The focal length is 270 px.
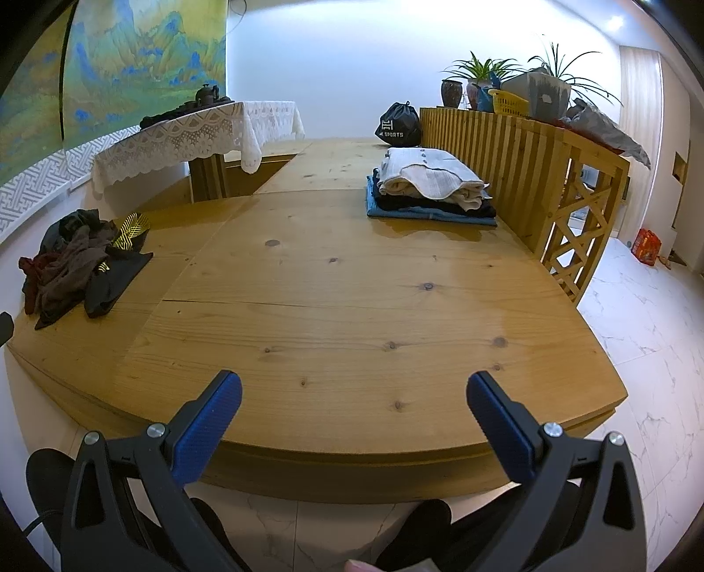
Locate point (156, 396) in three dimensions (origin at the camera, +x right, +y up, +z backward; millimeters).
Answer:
(-216, -115, -227)

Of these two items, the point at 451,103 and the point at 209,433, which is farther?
the point at 451,103

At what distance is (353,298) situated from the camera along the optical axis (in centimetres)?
35.8

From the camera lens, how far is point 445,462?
0.684 ft

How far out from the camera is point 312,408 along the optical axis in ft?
0.772

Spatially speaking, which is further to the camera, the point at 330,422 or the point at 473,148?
the point at 473,148

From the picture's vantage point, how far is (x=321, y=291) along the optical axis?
37.0cm

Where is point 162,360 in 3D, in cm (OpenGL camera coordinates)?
(-23.2, -8.3, -26.7)

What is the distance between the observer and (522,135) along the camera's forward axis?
438 mm

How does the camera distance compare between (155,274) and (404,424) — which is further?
(155,274)

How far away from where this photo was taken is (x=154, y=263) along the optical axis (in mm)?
446

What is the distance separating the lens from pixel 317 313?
336 mm

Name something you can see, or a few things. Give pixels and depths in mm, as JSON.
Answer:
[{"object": "wooden slatted fence", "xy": [515, 172], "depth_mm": 504}]

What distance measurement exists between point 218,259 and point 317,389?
31.9 cm

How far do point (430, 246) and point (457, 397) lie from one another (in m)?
0.297

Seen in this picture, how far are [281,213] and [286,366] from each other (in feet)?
1.375

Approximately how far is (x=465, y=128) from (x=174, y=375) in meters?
1.017

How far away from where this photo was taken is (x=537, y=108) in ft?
1.382
